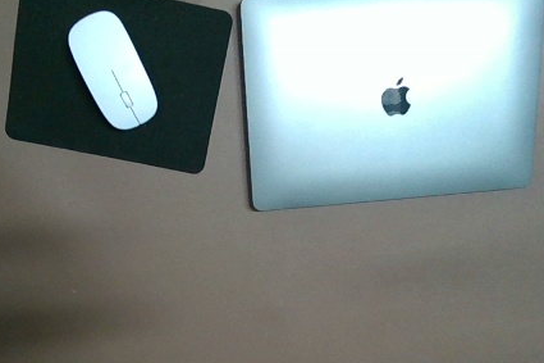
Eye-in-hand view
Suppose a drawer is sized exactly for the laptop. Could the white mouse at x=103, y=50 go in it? yes
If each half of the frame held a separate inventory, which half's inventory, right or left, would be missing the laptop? left
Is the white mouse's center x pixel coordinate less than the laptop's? yes
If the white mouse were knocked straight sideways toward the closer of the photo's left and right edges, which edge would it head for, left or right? left
